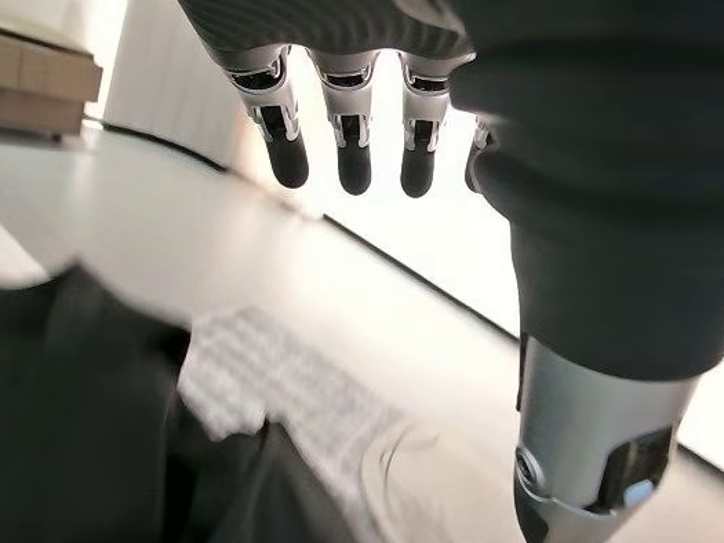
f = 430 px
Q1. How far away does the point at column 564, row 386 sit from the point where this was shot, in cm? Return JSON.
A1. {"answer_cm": 6.2}

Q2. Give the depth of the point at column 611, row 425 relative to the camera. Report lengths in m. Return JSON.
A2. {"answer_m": 0.061}

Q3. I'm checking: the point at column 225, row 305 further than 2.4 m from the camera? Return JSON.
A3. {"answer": false}

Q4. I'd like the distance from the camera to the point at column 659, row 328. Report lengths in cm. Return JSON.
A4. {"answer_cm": 5.2}

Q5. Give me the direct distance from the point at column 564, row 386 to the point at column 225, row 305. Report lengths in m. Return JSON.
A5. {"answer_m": 1.135}

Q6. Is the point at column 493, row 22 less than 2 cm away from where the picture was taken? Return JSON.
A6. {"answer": false}

